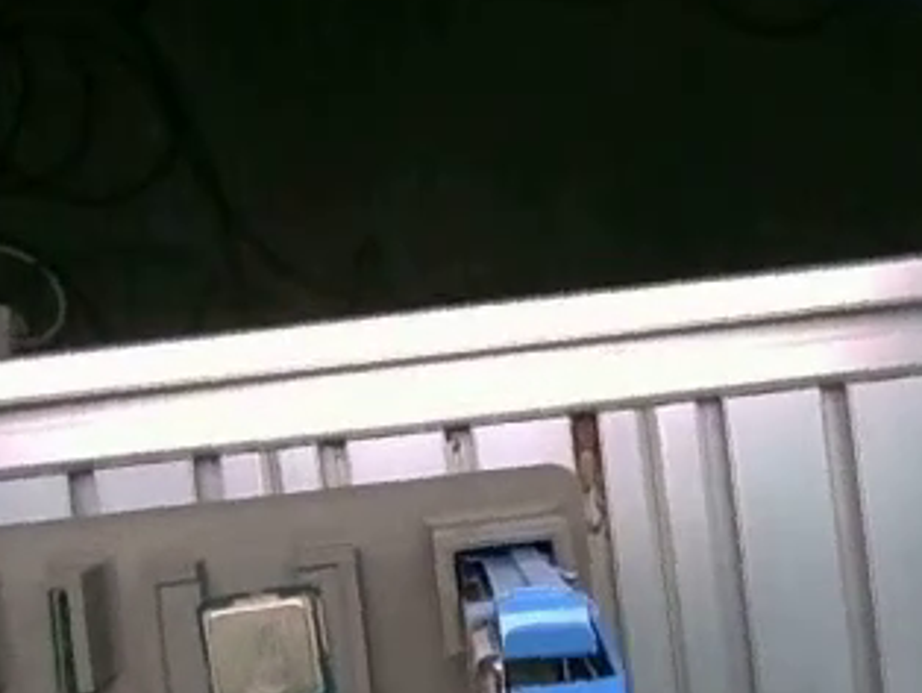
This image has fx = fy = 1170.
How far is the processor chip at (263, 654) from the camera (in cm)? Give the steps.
Actual span: about 3.3 cm
Opposite edges: (209, 662), (320, 646)
Span in the image = sqrt((320 - 209)^2 + (662 - 646)^2) = 112 px
Distance = focal length * actual span / span in the image = 1170 * 3.3 / 112 = 34.5 cm
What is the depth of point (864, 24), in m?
1.216
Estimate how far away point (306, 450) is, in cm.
36.5
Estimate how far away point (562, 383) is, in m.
0.368
